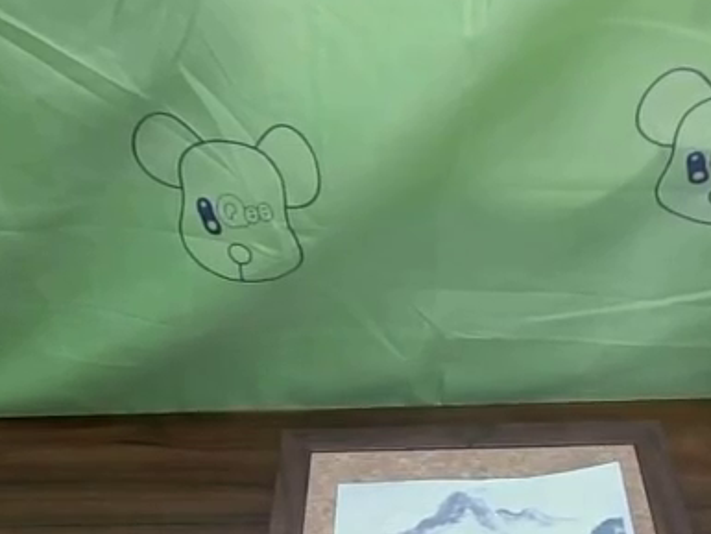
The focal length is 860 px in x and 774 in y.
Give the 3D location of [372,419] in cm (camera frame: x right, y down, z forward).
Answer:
(1.3, 13.5, 68.3)

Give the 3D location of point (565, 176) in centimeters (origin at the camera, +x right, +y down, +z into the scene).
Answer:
(13.2, -6.3, 54.7)

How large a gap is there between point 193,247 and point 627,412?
356 millimetres

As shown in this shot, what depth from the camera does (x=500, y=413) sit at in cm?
66.9

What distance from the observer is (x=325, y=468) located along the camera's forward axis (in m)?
0.64

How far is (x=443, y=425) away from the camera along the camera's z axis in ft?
2.19

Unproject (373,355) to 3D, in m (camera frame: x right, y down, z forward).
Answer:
(0.014, 0.076, 0.667)

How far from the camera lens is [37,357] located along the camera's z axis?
678 millimetres

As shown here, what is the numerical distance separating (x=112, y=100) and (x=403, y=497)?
342 mm

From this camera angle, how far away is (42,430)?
0.73m

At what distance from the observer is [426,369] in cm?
66.5

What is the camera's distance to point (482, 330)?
25.22 inches

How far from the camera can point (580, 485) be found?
0.59m

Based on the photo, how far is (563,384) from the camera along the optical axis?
0.67 metres
